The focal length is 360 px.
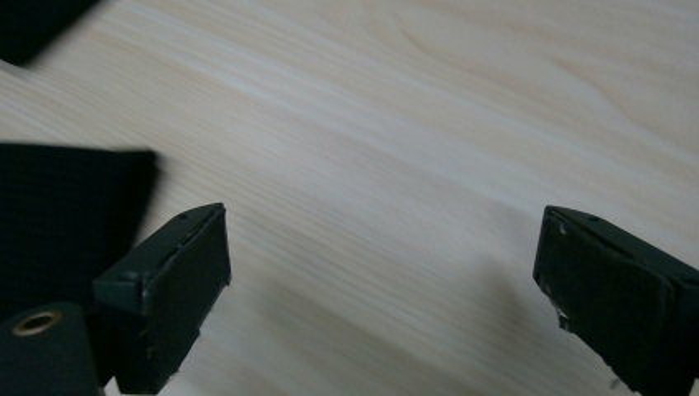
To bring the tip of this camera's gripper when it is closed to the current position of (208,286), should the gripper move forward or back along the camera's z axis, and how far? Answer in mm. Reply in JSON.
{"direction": "back", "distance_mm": 33}

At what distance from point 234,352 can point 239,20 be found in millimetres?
140

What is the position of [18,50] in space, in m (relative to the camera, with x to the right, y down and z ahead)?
(-0.151, -0.067, 0.163)

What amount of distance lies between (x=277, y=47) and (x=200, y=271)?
11.3cm

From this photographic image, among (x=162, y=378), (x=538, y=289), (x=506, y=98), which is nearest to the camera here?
(x=162, y=378)

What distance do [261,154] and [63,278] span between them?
0.075 metres

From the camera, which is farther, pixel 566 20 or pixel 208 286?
pixel 566 20

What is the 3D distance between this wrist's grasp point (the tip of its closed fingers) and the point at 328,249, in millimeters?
19

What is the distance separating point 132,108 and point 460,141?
0.131 metres

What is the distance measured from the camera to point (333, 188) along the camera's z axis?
126 mm

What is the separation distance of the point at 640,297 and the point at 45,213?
0.557 ft

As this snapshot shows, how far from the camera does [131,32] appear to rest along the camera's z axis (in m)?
0.164

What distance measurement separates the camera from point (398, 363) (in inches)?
4.04

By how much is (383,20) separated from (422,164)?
0.242 ft

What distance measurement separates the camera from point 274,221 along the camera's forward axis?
0.122m

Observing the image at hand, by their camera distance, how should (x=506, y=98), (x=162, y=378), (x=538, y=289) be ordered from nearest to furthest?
(x=162, y=378) → (x=538, y=289) → (x=506, y=98)

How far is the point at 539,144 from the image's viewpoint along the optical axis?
0.422ft

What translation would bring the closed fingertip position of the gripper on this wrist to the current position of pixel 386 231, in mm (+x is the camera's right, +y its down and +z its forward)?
(4, 5, 6)

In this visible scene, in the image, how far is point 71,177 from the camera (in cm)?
12.9

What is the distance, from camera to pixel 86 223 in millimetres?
121

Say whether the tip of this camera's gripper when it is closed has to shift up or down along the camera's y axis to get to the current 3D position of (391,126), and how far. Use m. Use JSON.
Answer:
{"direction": "up", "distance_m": 0.033}

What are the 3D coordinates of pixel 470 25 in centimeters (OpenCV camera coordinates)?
(5.3, -7.4, 15.4)

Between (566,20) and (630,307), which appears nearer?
(630,307)

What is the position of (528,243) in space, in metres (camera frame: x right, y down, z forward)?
(0.058, 0.015, 0.114)

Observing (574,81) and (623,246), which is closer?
(623,246)

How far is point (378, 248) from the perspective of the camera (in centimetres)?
11.6

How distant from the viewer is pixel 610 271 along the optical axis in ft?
0.220
